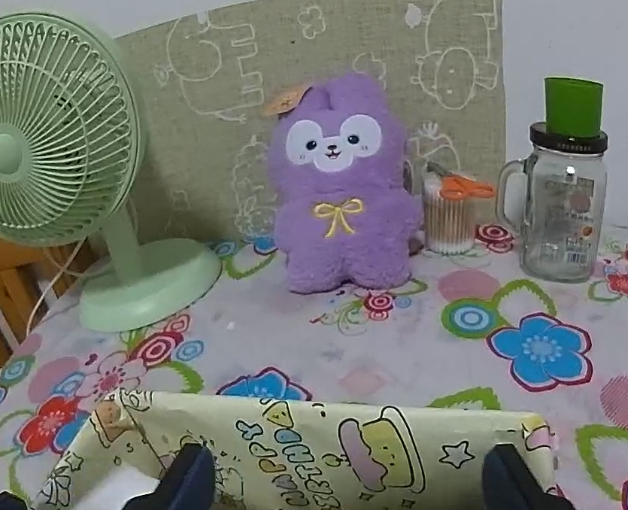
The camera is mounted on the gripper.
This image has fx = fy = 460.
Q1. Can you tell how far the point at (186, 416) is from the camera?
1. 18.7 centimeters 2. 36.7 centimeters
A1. 1.

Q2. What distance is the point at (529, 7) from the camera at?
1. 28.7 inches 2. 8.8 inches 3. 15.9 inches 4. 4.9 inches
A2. 3.

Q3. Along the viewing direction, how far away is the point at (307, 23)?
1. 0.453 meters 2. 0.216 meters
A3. 1.

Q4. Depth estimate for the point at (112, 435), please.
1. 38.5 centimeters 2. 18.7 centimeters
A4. 2.

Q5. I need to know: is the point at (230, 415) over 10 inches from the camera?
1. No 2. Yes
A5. 1.

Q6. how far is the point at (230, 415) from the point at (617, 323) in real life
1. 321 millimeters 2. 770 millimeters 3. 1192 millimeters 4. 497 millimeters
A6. 1.

